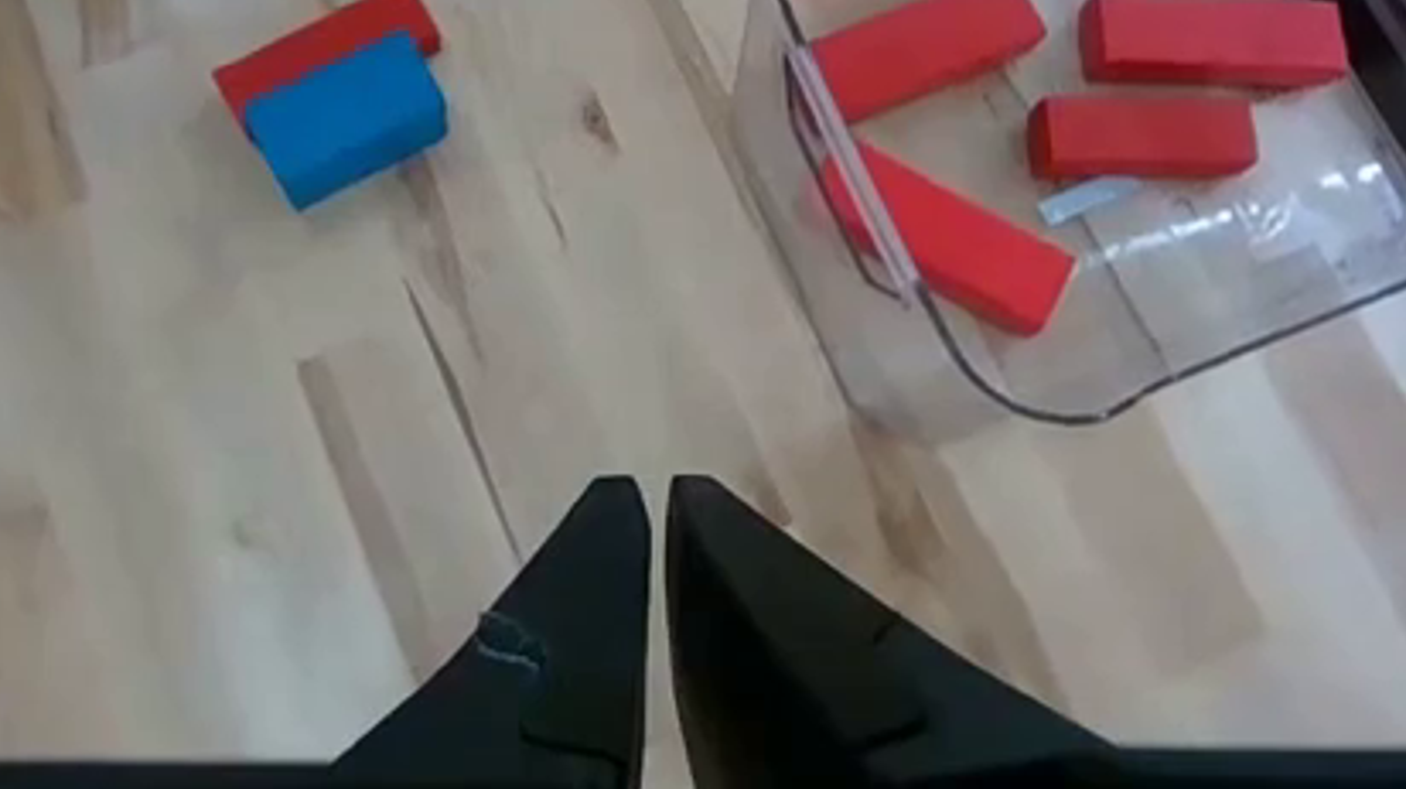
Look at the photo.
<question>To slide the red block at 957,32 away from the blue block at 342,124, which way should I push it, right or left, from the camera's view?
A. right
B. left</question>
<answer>A. right</answer>
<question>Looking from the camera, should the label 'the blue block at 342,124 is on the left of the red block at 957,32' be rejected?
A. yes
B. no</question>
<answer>B. no</answer>
